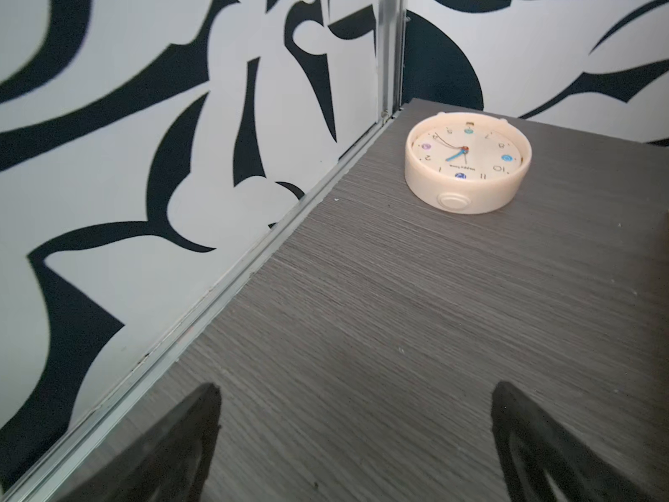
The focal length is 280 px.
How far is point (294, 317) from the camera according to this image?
23.0 centimetres

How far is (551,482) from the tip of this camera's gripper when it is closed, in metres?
0.057

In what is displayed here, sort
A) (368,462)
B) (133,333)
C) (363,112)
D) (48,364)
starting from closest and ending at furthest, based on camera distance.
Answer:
(368,462) < (48,364) < (133,333) < (363,112)

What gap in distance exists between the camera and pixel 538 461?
0.233ft

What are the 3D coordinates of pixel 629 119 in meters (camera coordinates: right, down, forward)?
(0.379, -0.157, 0.328)

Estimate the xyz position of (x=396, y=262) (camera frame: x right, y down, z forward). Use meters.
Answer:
(0.057, 0.009, 0.250)

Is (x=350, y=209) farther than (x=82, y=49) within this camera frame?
Yes

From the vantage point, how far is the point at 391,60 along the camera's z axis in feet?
1.408

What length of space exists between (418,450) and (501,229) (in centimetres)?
19.3

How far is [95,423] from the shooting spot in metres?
0.253

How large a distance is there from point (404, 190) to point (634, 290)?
8.16 inches

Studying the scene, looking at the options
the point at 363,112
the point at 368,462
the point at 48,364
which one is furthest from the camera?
the point at 363,112

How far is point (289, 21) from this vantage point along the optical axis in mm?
281

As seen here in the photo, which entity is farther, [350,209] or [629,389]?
[350,209]

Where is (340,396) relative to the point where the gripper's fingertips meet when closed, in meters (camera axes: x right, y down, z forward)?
(0.000, 0.043, 0.094)

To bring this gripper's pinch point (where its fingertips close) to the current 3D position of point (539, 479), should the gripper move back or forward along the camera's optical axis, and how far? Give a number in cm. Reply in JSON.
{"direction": "back", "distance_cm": 2.1}

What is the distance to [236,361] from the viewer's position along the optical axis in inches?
8.42

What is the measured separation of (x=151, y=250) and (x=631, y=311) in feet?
1.268

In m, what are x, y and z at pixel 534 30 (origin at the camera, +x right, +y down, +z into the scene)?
(0.255, -0.262, 0.329)

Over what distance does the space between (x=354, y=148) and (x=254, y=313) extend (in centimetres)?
32.4

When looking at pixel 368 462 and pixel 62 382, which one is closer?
pixel 368 462

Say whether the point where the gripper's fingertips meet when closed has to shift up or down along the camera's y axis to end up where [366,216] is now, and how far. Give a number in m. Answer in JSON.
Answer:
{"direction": "up", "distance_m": 0.081}

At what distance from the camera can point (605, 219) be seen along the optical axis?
0.816ft

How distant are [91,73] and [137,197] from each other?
0.080 meters

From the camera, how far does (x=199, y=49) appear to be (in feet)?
0.737

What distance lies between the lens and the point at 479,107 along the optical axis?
1.377ft

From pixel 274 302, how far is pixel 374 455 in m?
0.126
